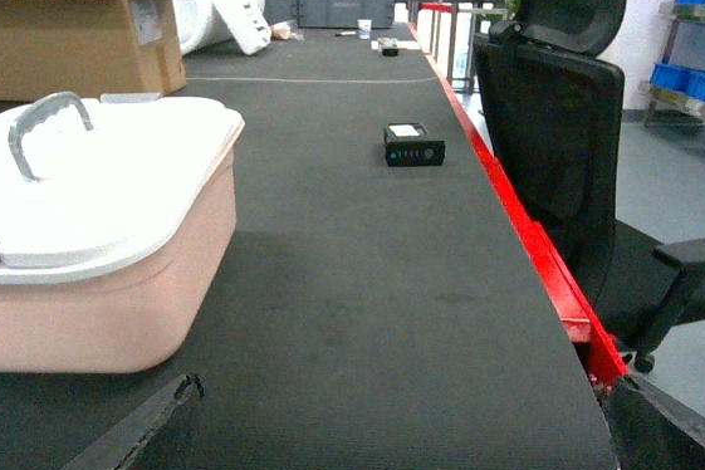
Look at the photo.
Check the distance from my fingertips to the box. In inches, please.
=> 13.0 inches
